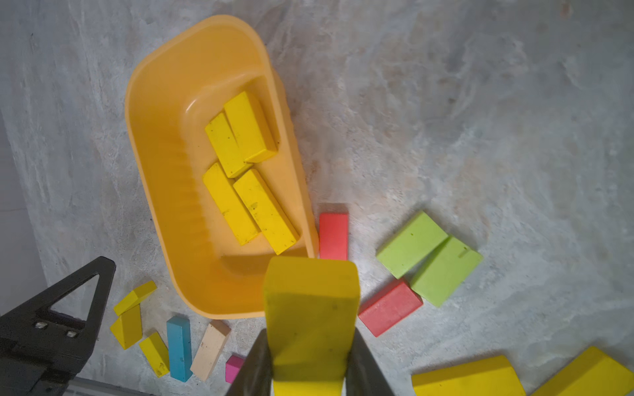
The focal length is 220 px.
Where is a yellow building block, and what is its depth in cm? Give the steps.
Position in the image: (243, 109)
Endpoints: (233, 133), (266, 121)
Apparent span = √((266 - 233)² + (133 - 121)²) = 35 px
Real span ≈ 3.5 cm
Depth = focal length × real span / apparent span = 220 × 3.5 / 35 = 22.0 cm
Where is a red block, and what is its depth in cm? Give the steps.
Position in the image: (395, 301)
Endpoints: (365, 324), (411, 290)
Apparent span = √((411 - 365)² + (324 - 290)²) = 57 px
Real span ≈ 5.9 cm
Depth = focal length × real span / apparent span = 220 × 5.9 / 57 = 22.8 cm
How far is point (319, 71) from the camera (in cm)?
22.5
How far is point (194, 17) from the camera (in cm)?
25.9
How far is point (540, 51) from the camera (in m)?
0.175
